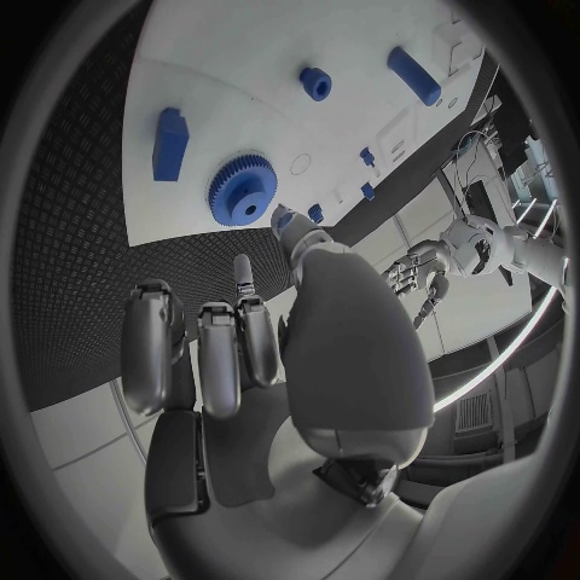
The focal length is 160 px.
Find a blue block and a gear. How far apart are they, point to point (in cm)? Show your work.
Blue block: pixel (170, 144), depth ≈ 4.8 cm
Gear: pixel (242, 192), depth ≈ 11.1 cm
Offset across the image ≈ 1.8 cm
Depth offset = 11.1 − 4.8 = 6.3 cm
Straight-line distance = √(offset across the image² + depth offset²) = √(1.8² + 6.3²) = 6.6 cm
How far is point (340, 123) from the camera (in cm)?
11.6
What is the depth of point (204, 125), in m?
0.068
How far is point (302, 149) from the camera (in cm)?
12.7
